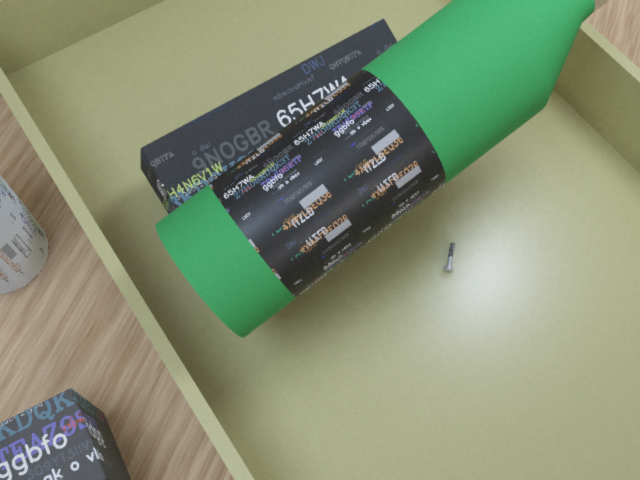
What's the z-distance of point (x=629, y=442) from the camera?
Answer:
roughly 46.7 cm
Report the depth value at point (x=235, y=400).
Answer:
roughly 47.7 cm
What depth would a depth sensor at the camera report for point (x=140, y=90)?
Answer:
roughly 59.0 cm
I'd like the distance from the camera to point (x=45, y=377).
Answer:
roughly 48.5 cm
